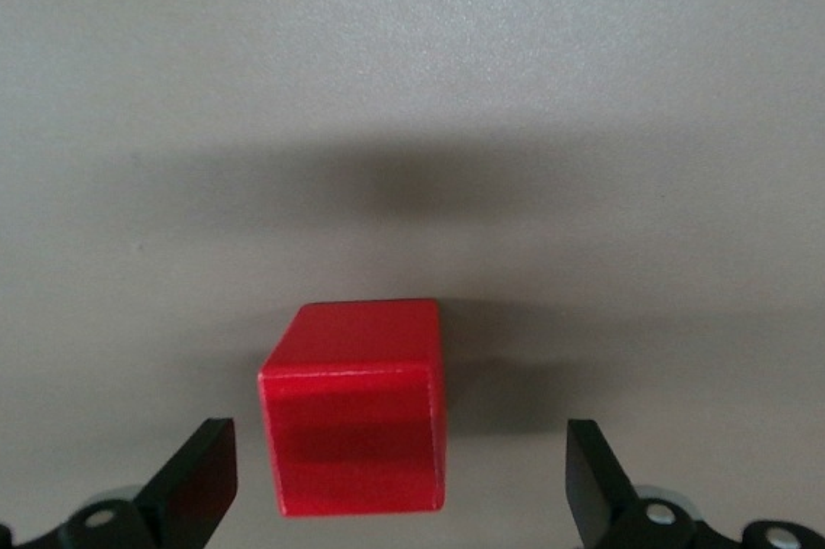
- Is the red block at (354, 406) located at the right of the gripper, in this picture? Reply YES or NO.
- NO.
